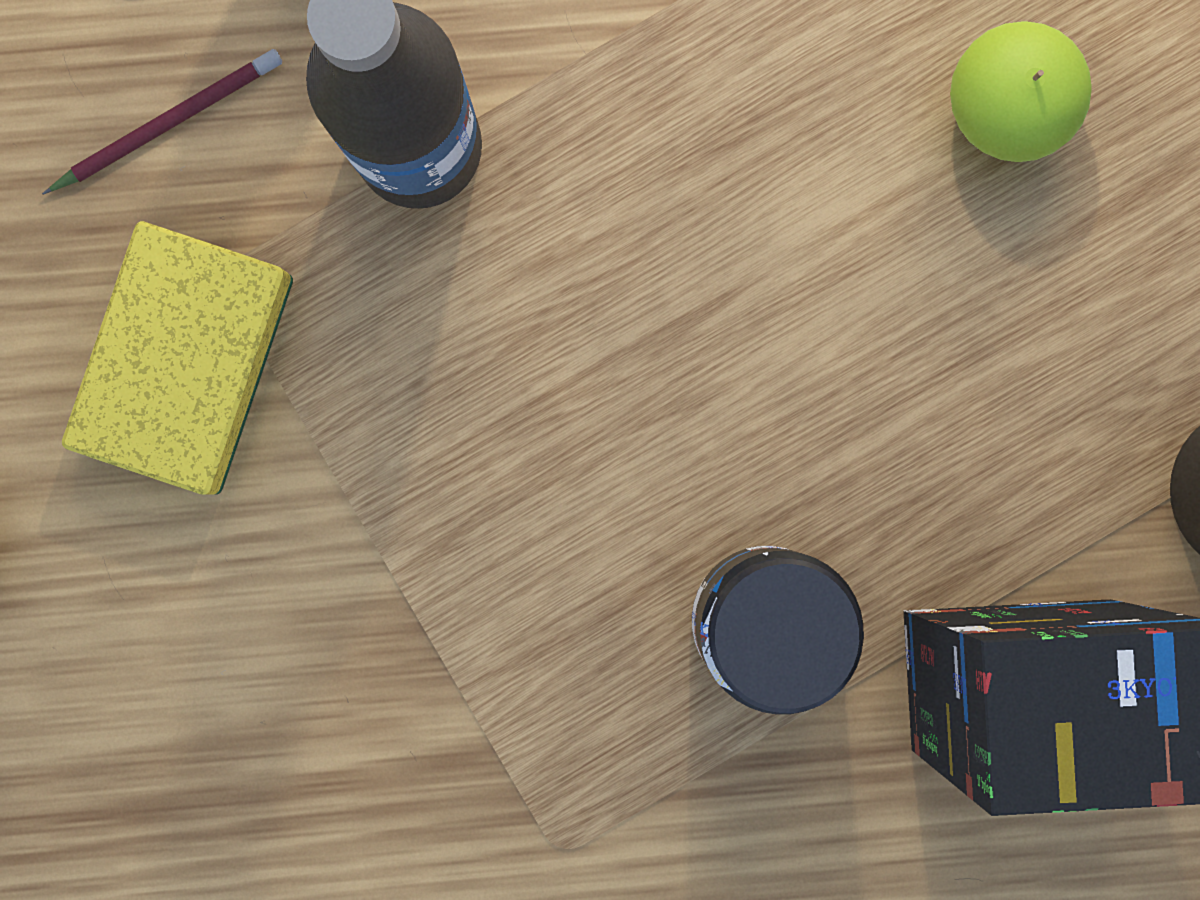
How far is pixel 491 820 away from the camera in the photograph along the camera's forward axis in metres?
0.85

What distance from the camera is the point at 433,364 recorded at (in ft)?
2.82

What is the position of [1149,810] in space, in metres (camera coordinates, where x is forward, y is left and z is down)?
(0.856, -0.254, 0.166)

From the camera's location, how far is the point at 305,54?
86.4 centimetres

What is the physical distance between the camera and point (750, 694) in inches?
29.73

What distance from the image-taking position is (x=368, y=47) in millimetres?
630

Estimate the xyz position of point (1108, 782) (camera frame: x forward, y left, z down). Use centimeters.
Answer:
(67.9, -18.6, 12.2)

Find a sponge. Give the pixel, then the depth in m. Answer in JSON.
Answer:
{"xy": [177, 359], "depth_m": 0.829}

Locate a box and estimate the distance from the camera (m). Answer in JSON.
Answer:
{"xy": [1057, 704], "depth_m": 0.680}

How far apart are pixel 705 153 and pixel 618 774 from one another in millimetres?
290

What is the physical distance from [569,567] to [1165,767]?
11.43 inches

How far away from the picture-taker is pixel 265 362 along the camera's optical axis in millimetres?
857

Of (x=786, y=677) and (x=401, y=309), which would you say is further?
(x=401, y=309)

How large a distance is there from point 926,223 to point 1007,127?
0.217 feet

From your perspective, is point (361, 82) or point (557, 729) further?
point (557, 729)

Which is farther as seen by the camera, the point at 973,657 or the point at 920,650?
the point at 920,650

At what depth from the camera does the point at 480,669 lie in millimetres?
856

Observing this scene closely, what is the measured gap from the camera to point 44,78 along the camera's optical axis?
0.86m

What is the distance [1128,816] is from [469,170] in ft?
1.39
